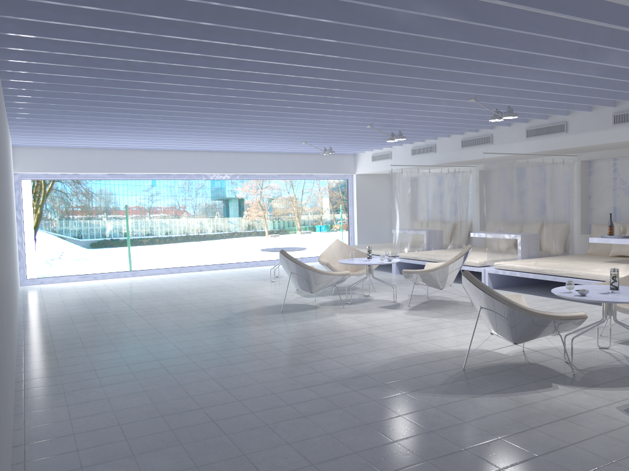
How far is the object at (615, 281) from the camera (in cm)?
424.8
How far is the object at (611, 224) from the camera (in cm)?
725.3
